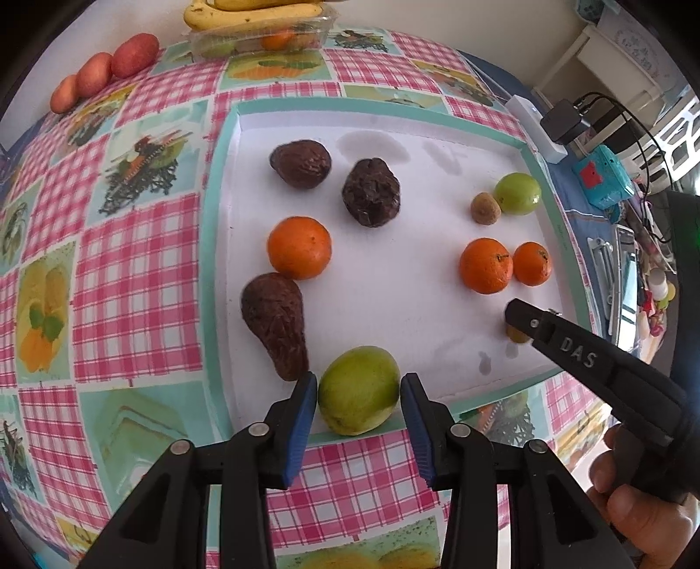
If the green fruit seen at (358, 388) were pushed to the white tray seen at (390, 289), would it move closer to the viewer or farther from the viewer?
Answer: Farther.
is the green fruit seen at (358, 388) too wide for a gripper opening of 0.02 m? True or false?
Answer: True.
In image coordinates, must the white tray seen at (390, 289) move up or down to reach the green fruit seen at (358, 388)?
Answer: Down.
